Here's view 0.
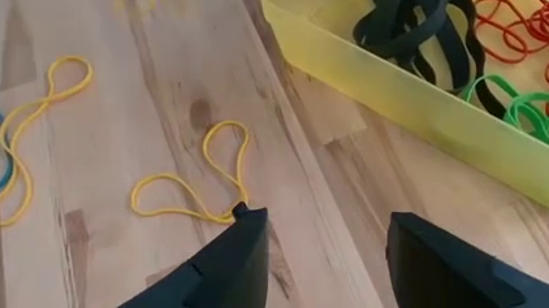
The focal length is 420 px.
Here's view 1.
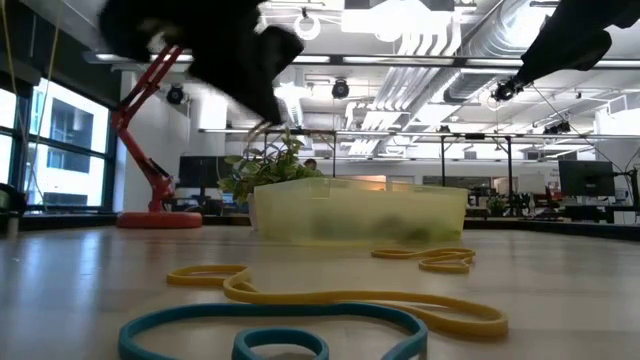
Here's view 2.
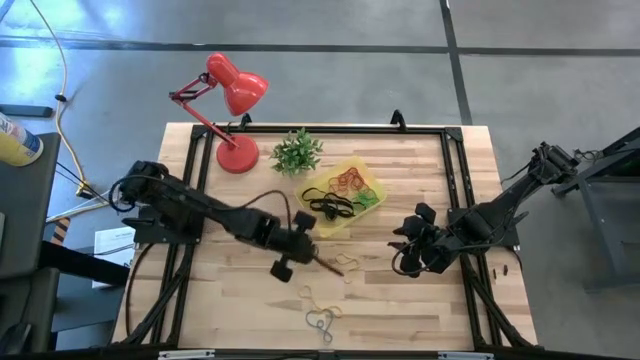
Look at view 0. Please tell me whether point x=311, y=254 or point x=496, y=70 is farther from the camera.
Point x=496, y=70
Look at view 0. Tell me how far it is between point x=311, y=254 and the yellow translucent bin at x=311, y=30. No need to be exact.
143 millimeters
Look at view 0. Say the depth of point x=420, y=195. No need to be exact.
280 millimeters
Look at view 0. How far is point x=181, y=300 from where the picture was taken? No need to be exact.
62 millimeters
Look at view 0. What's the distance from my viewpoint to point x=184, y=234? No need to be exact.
285 millimeters
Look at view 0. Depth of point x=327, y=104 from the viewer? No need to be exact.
318 millimeters
